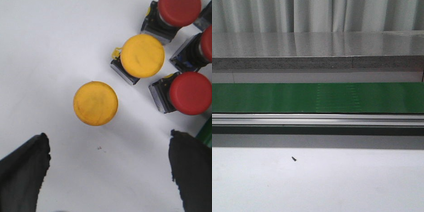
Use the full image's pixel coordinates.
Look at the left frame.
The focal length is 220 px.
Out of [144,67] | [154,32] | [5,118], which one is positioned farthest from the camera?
[5,118]

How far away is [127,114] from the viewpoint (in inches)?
10.59

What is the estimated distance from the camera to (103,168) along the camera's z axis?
26.9 centimetres

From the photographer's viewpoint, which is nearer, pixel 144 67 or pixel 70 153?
pixel 144 67

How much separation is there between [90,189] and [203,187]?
20.1 centimetres

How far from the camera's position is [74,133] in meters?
0.265

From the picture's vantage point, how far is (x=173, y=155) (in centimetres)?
11.8

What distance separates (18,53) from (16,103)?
2.26 inches

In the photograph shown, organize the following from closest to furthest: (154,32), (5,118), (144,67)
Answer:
(144,67), (154,32), (5,118)

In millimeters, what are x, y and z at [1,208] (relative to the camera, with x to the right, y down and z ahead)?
(-33, 32, 73)

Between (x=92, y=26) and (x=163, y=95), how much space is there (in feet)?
0.378

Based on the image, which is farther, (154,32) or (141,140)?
(141,140)

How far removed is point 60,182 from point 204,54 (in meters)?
0.207

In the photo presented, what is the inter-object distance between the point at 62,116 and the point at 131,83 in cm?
8.9

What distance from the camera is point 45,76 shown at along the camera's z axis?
0.850 ft

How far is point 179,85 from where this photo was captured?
19.6cm

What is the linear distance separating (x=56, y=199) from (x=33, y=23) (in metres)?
0.205

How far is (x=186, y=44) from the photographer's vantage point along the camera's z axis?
0.252 m

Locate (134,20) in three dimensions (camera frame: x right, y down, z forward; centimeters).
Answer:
(3.4, -10.1, 26.2)

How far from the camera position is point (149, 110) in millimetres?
271

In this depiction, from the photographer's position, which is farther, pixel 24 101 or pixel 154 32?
pixel 24 101

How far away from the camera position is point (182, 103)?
19.6cm

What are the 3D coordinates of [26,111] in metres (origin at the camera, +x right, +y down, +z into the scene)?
(-0.091, 0.006, 0.259)
